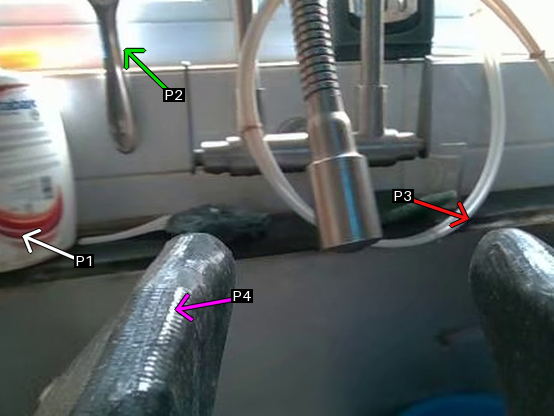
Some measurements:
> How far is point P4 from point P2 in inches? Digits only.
17.1
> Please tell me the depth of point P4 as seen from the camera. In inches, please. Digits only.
2.8
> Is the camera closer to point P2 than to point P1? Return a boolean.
false
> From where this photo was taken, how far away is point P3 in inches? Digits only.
16.1
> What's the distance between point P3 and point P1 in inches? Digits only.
12.9
